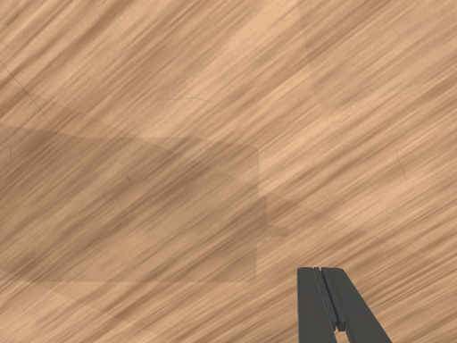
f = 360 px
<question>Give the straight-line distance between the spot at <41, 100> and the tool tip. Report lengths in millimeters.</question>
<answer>117 mm.</answer>
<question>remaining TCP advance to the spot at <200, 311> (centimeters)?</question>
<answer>2.3 cm.</answer>
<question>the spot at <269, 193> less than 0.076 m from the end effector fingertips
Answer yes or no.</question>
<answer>Yes.</answer>
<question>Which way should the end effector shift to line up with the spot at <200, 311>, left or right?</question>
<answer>Left.</answer>
